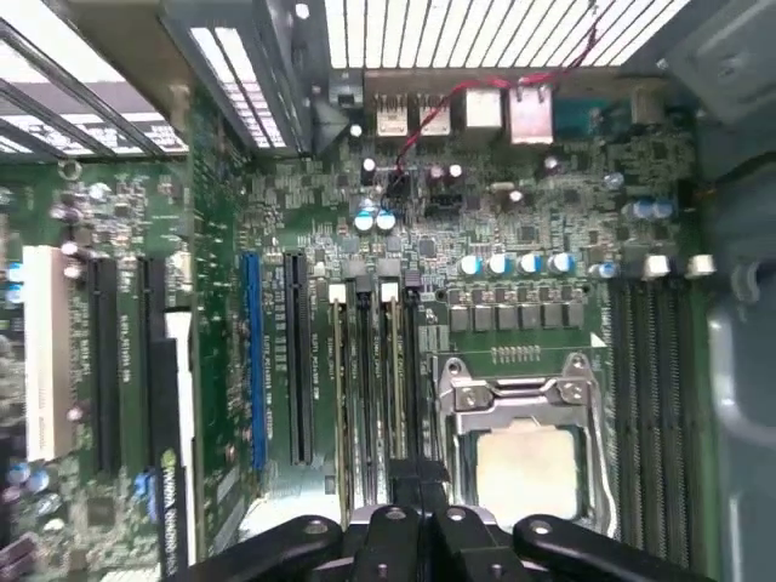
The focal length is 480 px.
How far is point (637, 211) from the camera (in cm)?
21.2
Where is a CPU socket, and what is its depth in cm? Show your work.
Location: (520, 449)
Endpoints: (445, 454), (602, 438)
Size in pixels = sqrt((602 - 445)**2 + (454 - 438)**2) = 158 px
Actual size ~ 7.0 cm
Depth = focal length * actual size / size in pixels = 480 * 7.0 / 158 = 21.3 cm
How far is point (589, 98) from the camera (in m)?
0.20
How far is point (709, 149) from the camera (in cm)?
21.3
